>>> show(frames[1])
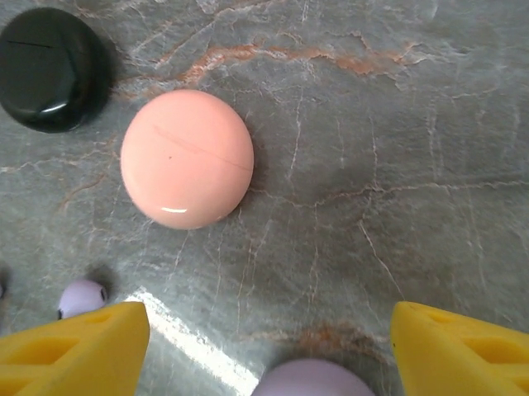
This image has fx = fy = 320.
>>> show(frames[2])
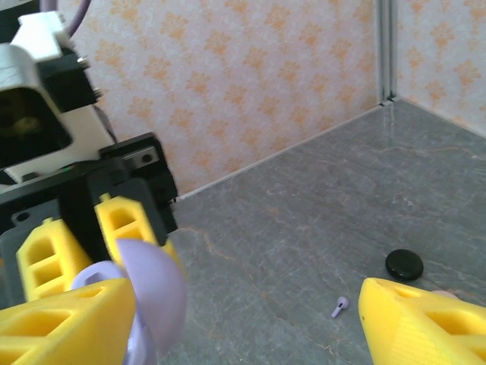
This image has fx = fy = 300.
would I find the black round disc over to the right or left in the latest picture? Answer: Right
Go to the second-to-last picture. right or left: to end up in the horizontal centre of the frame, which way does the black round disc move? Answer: Right
